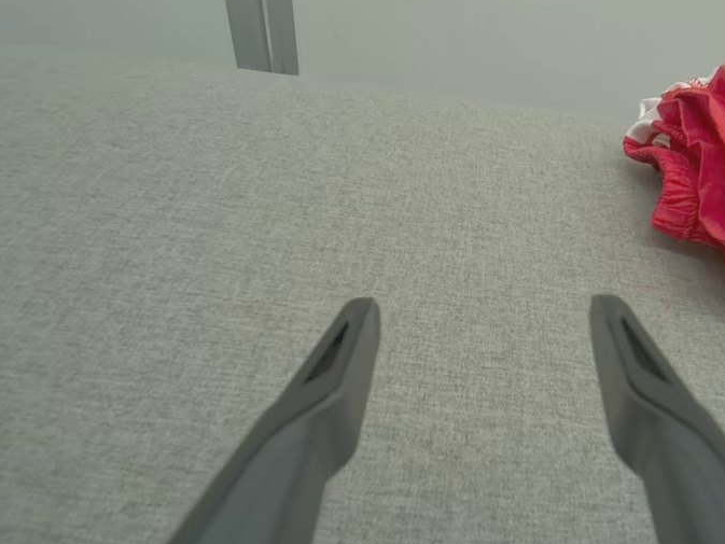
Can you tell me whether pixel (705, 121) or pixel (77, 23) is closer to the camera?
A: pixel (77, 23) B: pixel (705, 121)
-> B
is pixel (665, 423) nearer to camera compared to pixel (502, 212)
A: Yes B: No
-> A
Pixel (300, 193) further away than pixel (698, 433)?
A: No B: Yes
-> B
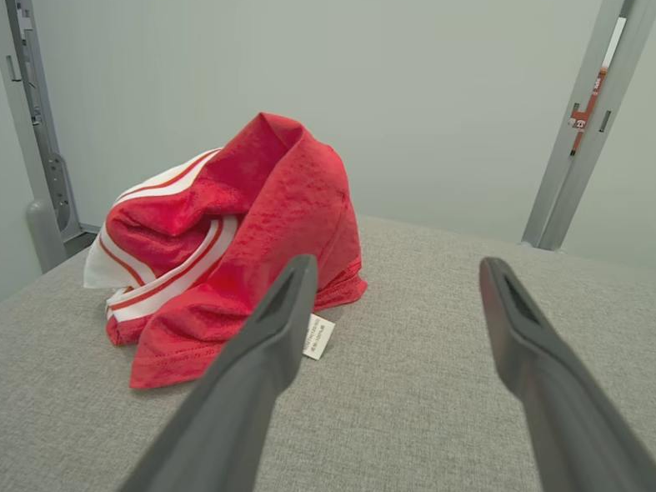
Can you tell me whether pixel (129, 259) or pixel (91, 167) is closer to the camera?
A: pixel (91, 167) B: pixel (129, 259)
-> B
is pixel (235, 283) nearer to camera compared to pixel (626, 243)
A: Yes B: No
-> A
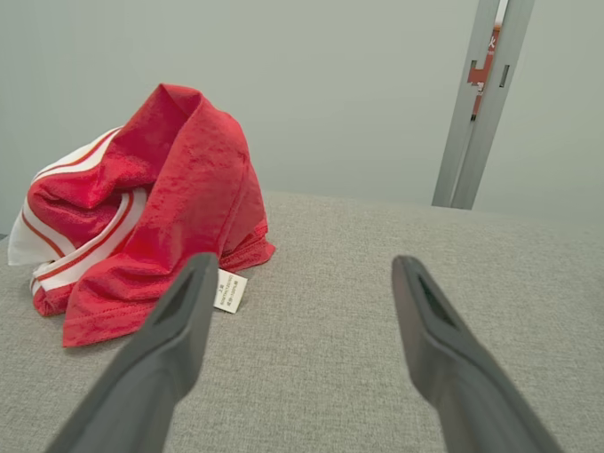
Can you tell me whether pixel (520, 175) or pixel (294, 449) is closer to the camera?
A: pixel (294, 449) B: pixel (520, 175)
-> A
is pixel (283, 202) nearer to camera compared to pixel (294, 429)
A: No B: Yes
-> A
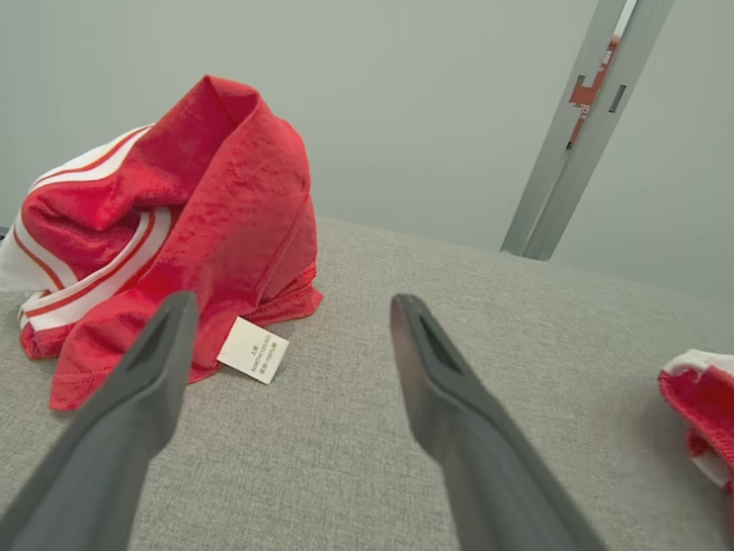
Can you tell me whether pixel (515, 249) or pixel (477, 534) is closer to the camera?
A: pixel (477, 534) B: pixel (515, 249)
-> A
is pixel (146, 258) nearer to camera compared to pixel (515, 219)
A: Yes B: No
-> A
